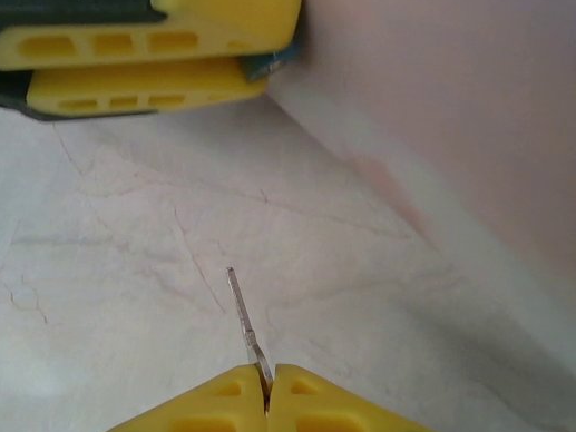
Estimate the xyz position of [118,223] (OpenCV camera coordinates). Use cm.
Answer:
(-8.2, 0.4, 20.8)

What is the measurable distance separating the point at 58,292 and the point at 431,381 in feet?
0.538

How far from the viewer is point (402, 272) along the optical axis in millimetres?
158

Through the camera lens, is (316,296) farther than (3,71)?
Yes

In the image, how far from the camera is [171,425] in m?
0.067

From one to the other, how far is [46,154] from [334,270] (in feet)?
0.626

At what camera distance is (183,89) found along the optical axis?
0.368 ft

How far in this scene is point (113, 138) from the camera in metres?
0.240

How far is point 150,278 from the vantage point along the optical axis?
0.186m

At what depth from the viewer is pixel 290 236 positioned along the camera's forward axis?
178 millimetres

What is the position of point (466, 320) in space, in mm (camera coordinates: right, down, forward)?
(58, 34, 144)

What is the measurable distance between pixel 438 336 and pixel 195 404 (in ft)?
0.316

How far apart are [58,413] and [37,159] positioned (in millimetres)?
152

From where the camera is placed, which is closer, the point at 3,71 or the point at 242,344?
the point at 3,71

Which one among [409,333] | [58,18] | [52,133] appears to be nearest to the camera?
[58,18]

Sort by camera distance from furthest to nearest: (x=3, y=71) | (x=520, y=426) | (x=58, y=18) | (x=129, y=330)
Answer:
(x=129, y=330) → (x=520, y=426) → (x=3, y=71) → (x=58, y=18)

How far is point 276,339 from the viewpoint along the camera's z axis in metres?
0.158

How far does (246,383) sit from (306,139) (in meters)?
0.137

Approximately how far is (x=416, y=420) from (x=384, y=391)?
0.039 feet

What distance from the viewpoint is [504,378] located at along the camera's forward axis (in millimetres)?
134

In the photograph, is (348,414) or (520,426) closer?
(348,414)

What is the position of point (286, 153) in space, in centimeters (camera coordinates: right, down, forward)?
(-0.1, -2.8, 20.0)

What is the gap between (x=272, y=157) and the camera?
7.90 inches
